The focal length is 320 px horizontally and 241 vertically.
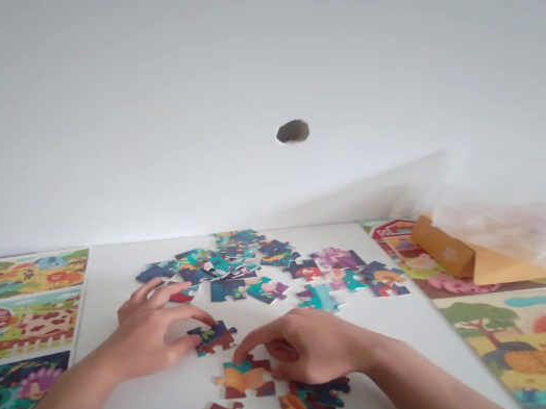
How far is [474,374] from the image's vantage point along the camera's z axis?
0.306 metres

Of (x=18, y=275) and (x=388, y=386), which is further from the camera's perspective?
(x=18, y=275)

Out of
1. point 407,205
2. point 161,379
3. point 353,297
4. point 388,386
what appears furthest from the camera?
point 407,205

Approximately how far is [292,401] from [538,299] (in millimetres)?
336

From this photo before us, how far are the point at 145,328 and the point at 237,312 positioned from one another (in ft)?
0.401

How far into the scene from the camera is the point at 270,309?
0.382 meters

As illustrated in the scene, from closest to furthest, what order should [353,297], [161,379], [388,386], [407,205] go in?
[388,386] < [161,379] < [353,297] < [407,205]

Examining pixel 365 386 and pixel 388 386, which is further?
pixel 365 386

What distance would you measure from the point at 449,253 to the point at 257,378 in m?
0.326

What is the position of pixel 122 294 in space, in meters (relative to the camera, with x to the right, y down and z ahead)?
(-0.203, 0.160, 0.399)

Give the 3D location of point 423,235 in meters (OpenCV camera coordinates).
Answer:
(0.221, 0.064, 0.508)

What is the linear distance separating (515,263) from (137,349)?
45.5 cm

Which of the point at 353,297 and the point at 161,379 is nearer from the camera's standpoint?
the point at 161,379

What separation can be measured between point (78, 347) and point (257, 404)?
0.690 ft

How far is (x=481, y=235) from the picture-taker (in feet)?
1.372

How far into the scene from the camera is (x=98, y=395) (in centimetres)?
23.2

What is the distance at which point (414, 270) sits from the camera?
1.502 feet

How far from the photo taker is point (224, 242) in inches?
20.36

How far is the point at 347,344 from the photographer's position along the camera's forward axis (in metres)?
0.269

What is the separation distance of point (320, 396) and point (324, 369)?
55 millimetres

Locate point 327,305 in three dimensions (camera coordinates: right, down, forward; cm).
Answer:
(6.6, 16.5, 39.0)

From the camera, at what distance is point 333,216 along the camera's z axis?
57.1 cm

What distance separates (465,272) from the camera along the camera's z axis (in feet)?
1.400
